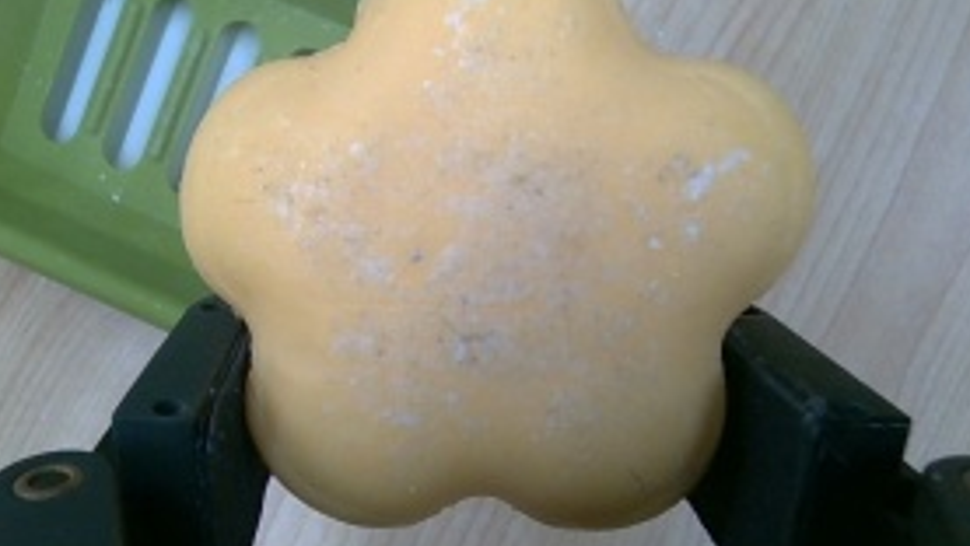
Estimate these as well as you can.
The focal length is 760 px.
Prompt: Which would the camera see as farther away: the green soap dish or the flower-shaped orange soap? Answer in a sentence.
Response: Of the green soap dish and the flower-shaped orange soap, the more distant from the viewpoint is the green soap dish.

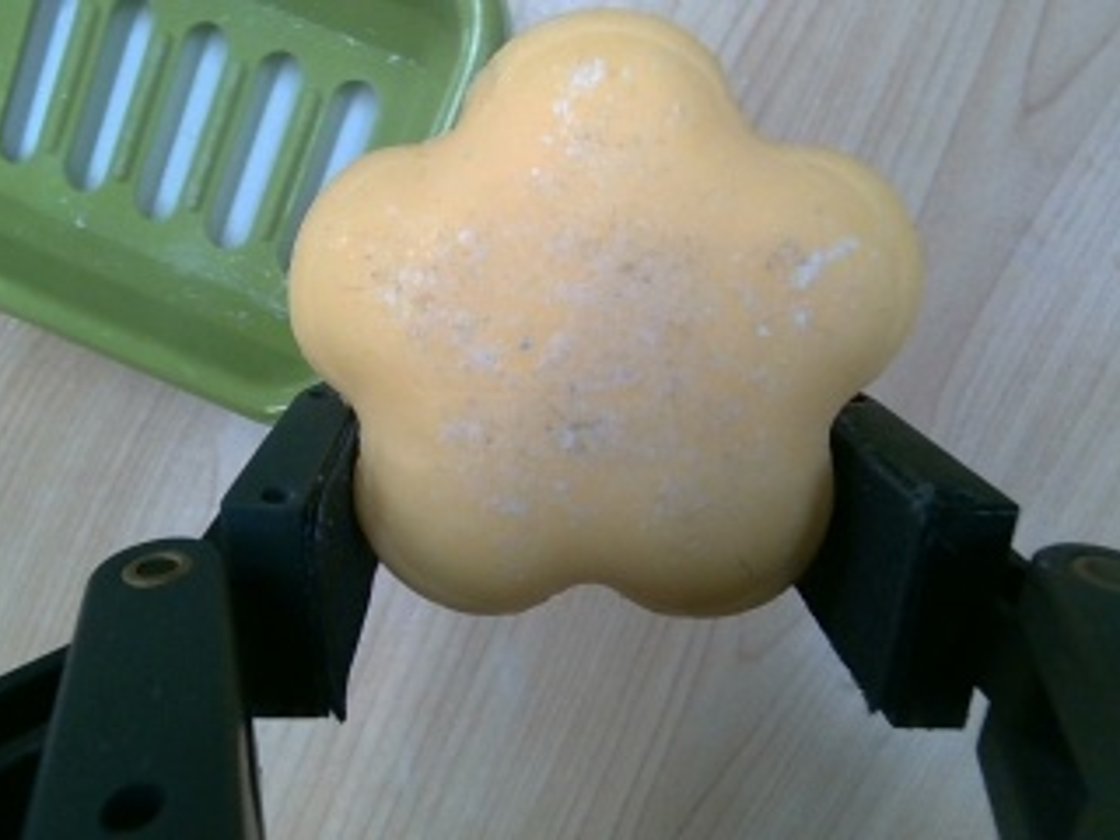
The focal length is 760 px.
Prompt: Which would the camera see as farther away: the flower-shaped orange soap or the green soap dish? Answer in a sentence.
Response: Of the flower-shaped orange soap and the green soap dish, the more distant from the viewpoint is the green soap dish.

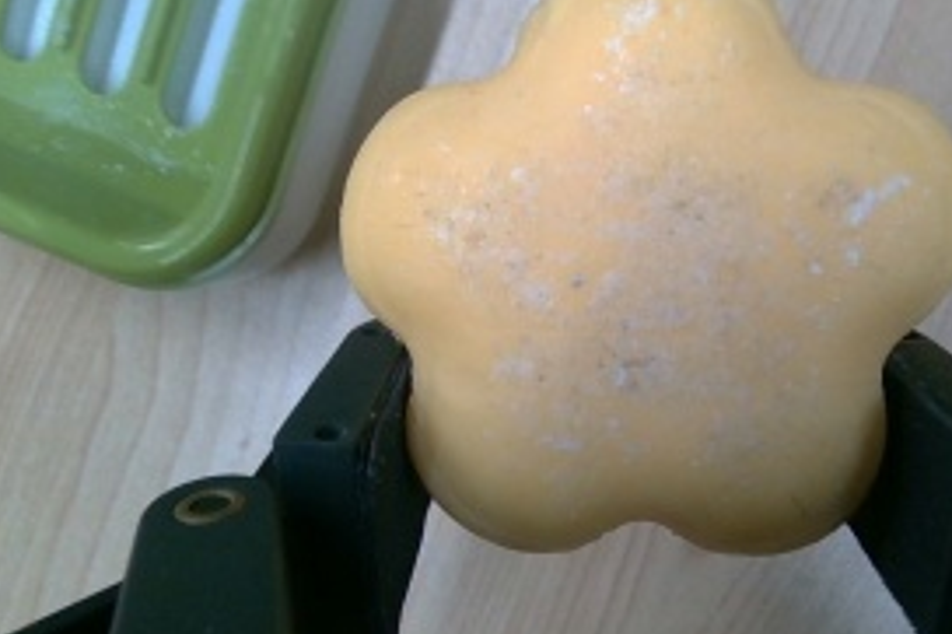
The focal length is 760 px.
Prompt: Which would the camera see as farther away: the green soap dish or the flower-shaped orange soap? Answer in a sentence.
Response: Of the green soap dish and the flower-shaped orange soap, the more distant from the viewpoint is the green soap dish.

